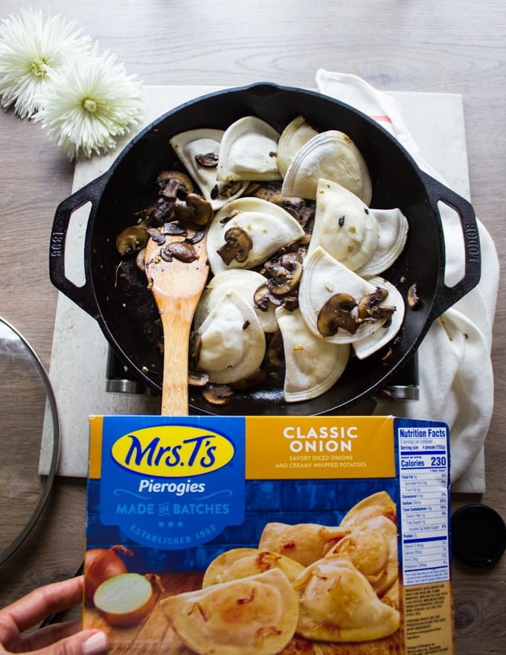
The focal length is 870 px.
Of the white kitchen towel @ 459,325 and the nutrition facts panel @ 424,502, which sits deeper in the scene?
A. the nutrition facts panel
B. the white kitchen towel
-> B
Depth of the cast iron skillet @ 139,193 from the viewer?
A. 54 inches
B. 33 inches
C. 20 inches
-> B
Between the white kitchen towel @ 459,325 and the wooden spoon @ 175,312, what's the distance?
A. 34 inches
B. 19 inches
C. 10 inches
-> C
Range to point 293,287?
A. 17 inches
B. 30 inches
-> B
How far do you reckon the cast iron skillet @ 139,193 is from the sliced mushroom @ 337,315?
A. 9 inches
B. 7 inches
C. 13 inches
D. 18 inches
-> A
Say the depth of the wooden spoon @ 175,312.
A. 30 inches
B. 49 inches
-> A
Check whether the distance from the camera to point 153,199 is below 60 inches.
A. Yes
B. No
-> A
